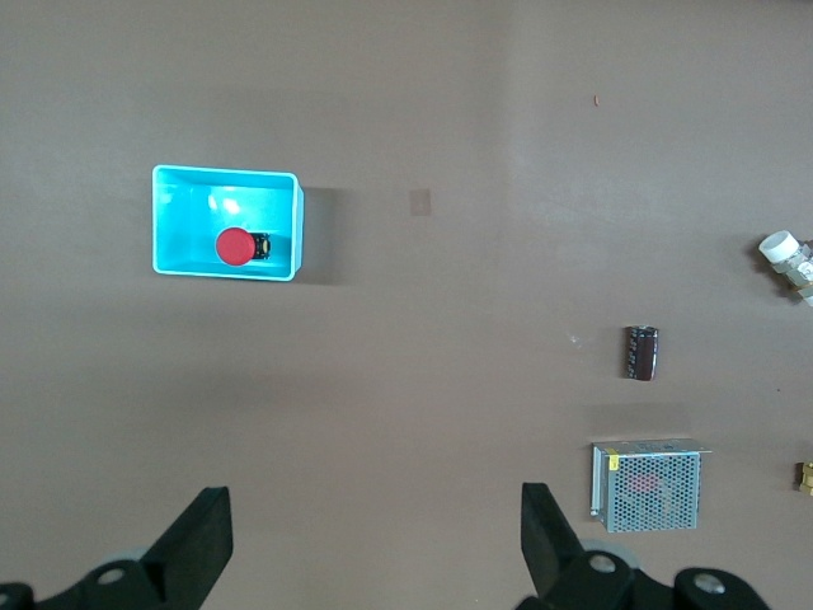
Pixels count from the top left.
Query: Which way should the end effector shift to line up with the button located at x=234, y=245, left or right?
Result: left
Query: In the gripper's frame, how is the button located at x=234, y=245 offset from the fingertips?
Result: 16.6 cm to the left, 9.8 cm up and 33.5 cm forward
